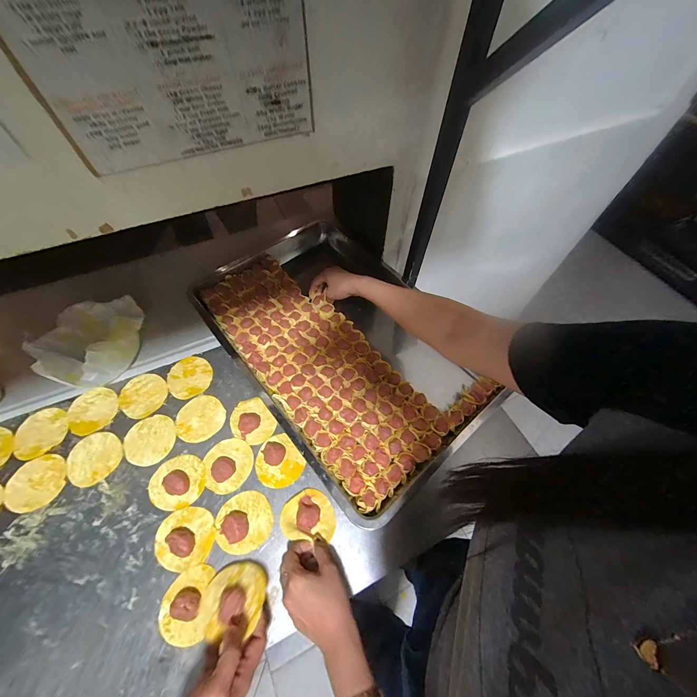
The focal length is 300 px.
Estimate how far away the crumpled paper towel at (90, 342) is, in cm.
58.1
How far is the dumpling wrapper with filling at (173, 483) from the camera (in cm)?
48.3
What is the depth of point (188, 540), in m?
0.43
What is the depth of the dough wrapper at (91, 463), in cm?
50.6
